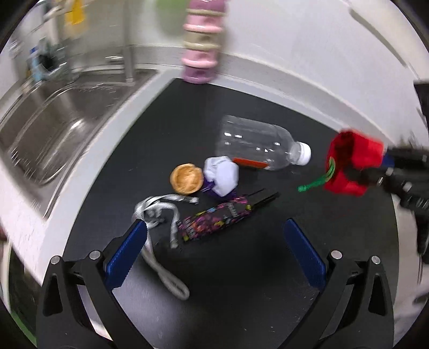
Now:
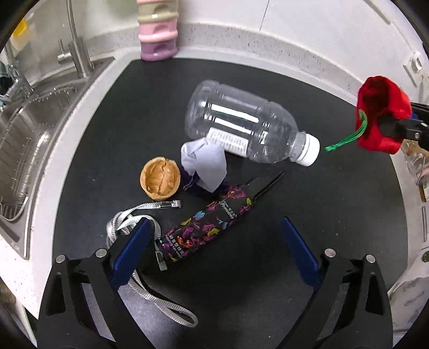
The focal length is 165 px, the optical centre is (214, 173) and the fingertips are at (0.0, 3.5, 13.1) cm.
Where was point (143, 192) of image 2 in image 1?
[171, 186]
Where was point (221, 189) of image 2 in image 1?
[229, 195]
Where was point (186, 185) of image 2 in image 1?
[205, 188]
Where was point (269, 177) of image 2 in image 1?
[269, 194]
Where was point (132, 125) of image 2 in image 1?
[169, 135]
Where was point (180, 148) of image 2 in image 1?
[204, 160]
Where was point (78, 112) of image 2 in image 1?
[121, 113]
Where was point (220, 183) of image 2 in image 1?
[230, 191]
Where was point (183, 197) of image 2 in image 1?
[201, 196]
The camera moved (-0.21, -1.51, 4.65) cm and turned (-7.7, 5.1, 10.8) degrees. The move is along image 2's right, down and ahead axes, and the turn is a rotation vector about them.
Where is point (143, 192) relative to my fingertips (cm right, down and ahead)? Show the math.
Match in image 1: (171, 186)
Lens distortion: small
Corrected for the turn = (171, 186) rotated by (7.7, -5.1, -10.8) degrees = (156, 173)
Shift in y = 173 - 192 = -19 px
Pixels from centre = 173 - 173 = 0 px
Depth = (focal length * move down - pixels from centre * move ahead) / shift = (165 * (-1.51) - 0 * 4.65) / (-19) = (-249.15 - 0) / (-19) = -249.15 / (-19) = 13.1 cm
Right of the camera: about -6.0 cm
Down from the camera: about 1.6 cm
From the fingertips = (right, down, depth) - fingertips = (-6.0, 1.6, 13.1) - (0.0, 3.5, 13.1) = (-6.0, -1.9, 0.0) cm
Would the fingertips close on that exact spot? no
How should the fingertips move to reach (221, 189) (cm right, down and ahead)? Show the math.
Match in image 1: (229, 195)
Lens distortion: small
Corrected for the turn = (229, 195) rotated by (7.7, -5.1, -10.8) degrees = (216, 171)
Shift in y = 171 - 189 = -18 px
Pixels from centre = 171 - 173 = -2 px
Depth = (focal length * move down - pixels from centre * move ahead) / shift = (165 * (-1.51) - (-2) * 4.65) / (-18) = (-249.15 - (-9.3)) / (-18) = -239.85 / (-18) = 13.3 cm
Right of the camera = (x - centre x) * depth / focal length = (221 - 214) * 13.3 / 165 = 0.6 cm
Down from the camera = (y - centre y) * depth / focal length = (189 - 173) * 13.3 / 165 = 1.3 cm
From the fingertips = (right, down, depth) - fingertips = (0.6, 1.3, 13.3) - (0.0, 3.5, 13.1) = (0.6, -2.2, 0.2) cm
Would the fingertips close on that exact spot? no
